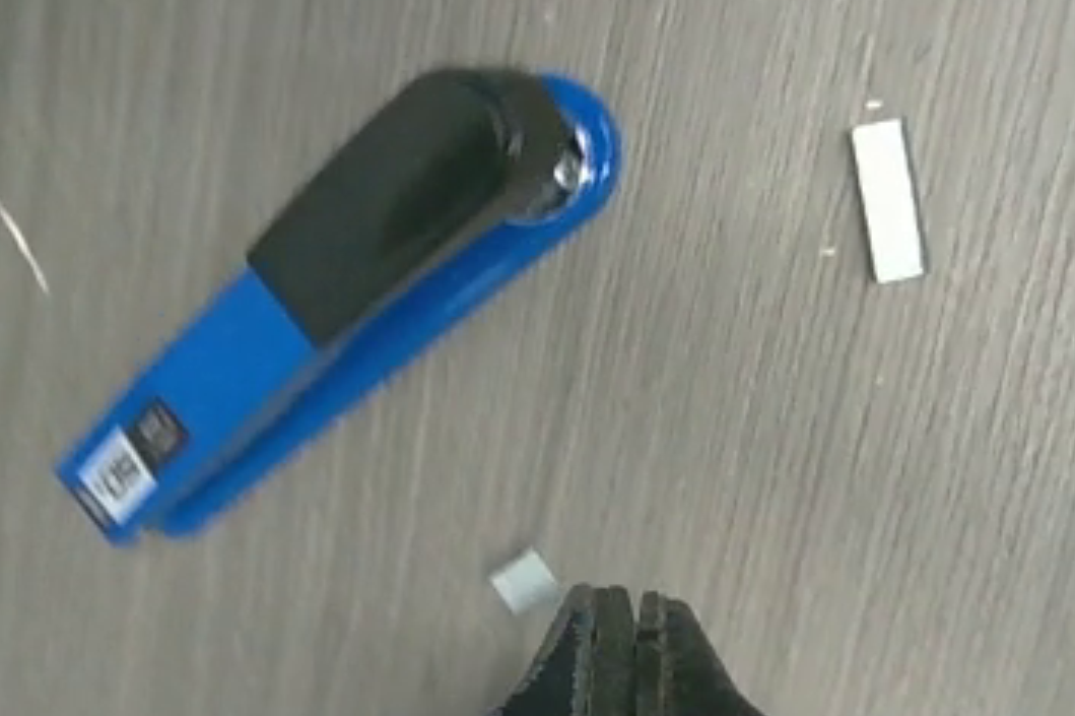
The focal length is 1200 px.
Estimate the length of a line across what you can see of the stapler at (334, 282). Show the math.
Physical size ≈ 15.0 cm
Endpoints: (72, 491), (582, 86)
Size in the image = sqrt((582 - 72)^2 + (491 - 86)^2) = 651 px
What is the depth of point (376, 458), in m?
0.300
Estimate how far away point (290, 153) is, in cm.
29.0
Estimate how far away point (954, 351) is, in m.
0.280
